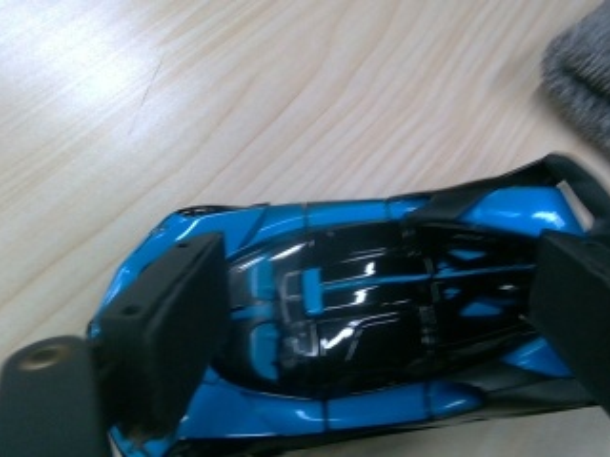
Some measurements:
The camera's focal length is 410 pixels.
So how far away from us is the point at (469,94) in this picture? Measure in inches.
6.8 in
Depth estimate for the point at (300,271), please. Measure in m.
0.104 m
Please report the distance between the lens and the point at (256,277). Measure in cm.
10.1 cm
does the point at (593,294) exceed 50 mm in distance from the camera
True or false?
true
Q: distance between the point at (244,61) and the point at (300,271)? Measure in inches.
4.7 in
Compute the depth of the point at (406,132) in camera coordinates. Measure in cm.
16.3 cm
